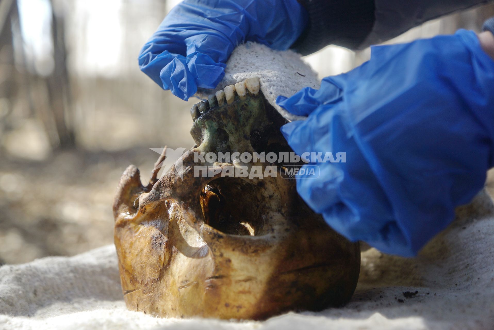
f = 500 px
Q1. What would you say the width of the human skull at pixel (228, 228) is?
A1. about 14.5 centimeters

